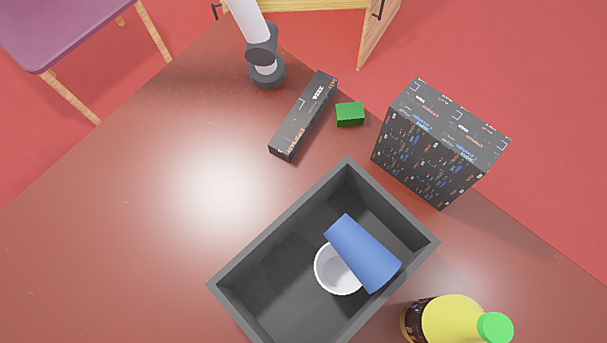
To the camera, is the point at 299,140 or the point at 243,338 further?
the point at 299,140

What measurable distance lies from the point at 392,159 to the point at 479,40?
1.360 m

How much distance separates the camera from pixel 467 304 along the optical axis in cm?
48.9

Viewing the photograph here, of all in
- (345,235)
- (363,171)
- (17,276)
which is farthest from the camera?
(17,276)

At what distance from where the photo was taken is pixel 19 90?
5.764ft

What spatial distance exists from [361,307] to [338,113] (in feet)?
1.178

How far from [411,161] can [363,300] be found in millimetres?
252

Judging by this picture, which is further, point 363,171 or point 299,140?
point 299,140

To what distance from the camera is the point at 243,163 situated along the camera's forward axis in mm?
790

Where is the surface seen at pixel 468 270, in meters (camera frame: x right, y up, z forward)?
(0.290, -0.175, 0.711)

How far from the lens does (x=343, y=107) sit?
0.791m

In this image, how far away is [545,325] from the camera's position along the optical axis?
67.9 cm

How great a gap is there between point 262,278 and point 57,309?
0.359m

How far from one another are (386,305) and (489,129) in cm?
33.9

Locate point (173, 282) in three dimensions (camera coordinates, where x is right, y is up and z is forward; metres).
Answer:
(-0.230, -0.197, 0.717)

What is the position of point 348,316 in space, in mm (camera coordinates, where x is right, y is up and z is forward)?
(77, -247, 688)

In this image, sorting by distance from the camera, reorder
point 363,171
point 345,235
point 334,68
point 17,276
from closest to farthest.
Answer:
point 345,235 → point 363,171 → point 17,276 → point 334,68

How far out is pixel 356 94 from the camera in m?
1.710

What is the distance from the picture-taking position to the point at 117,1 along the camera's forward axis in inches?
52.20

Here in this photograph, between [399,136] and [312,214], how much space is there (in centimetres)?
22.2

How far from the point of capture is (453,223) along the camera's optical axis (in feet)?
2.428

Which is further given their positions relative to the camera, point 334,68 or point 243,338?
point 334,68

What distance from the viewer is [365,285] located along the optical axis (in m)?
0.586
